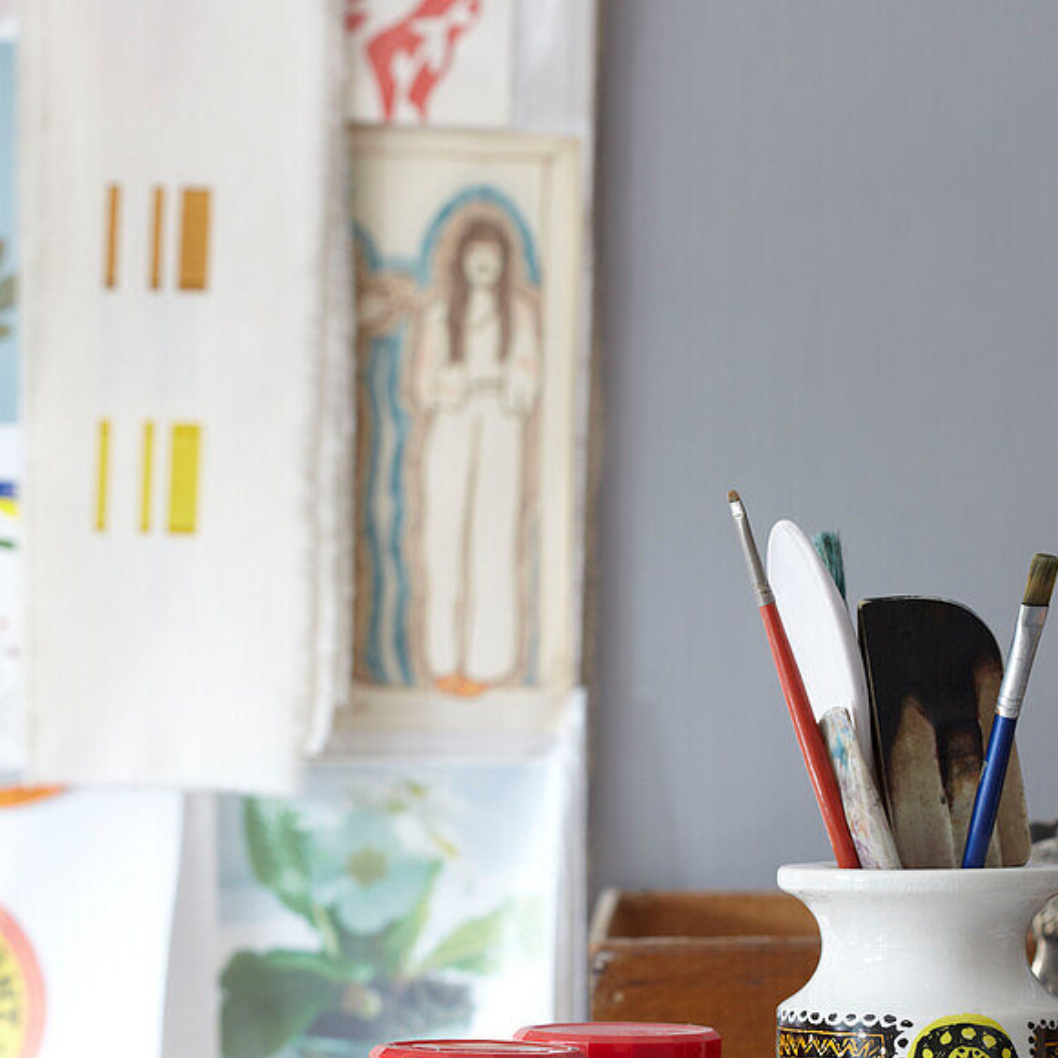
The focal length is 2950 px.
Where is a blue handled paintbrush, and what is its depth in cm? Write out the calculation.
Pixel: (1009, 705)
Edges: (969, 865), (1044, 556)
Size in pixels = sqrt((1044 - 969)^2 + (865 - 556)^2) = 318 px
Physical size ≈ 10.4 cm
Depth = focal length * physical size / size in pixels = 2950 * 10.4 / 318 = 96.5 cm
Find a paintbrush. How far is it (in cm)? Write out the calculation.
Pixel: (796, 698)
Edges: (732, 494), (849, 867)
Size in pixels = sqrt((849 - 732)^2 + (867 - 494)^2) = 391 px
Physical size ≈ 13.0 cm
Depth = focal length * physical size / size in pixels = 2950 * 13.0 / 391 = 98.1 cm
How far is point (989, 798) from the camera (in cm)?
97.8
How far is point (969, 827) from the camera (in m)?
0.986
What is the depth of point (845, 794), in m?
0.980
